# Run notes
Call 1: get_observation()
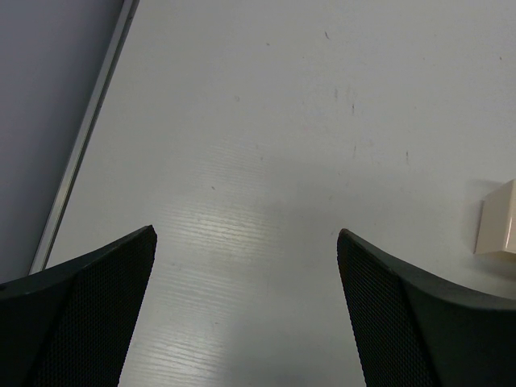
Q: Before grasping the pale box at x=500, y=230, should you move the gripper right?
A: yes
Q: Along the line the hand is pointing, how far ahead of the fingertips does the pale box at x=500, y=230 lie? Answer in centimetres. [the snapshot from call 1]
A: approx. 10.2 centimeters
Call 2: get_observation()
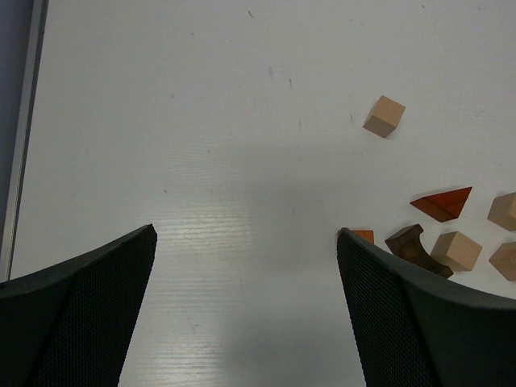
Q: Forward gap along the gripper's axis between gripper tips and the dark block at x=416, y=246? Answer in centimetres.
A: approx. 9.2 centimeters
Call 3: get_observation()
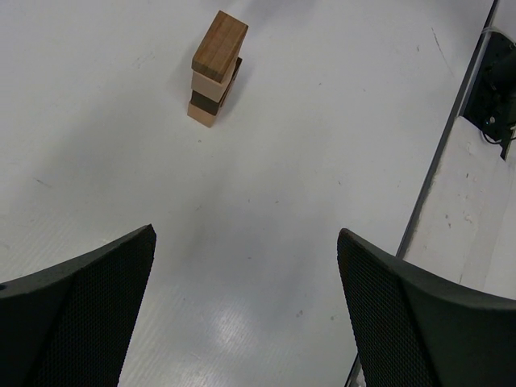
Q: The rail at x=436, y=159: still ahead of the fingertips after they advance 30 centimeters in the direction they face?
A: no
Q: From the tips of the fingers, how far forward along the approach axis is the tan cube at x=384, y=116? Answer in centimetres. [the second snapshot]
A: approx. 21.1 centimeters
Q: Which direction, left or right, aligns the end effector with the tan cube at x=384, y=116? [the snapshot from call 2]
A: right
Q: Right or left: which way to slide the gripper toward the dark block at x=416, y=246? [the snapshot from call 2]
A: right
